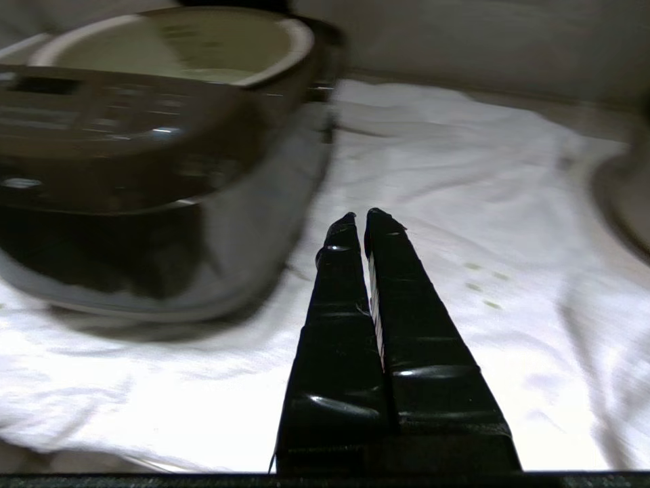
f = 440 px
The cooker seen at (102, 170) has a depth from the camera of 24.3 centimeters.
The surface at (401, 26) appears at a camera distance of 63.7 centimeters.
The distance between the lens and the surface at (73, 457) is 31.3 centimeters.
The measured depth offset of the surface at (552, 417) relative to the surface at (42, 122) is 6.4 centimeters.
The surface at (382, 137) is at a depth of 58.5 centimeters.
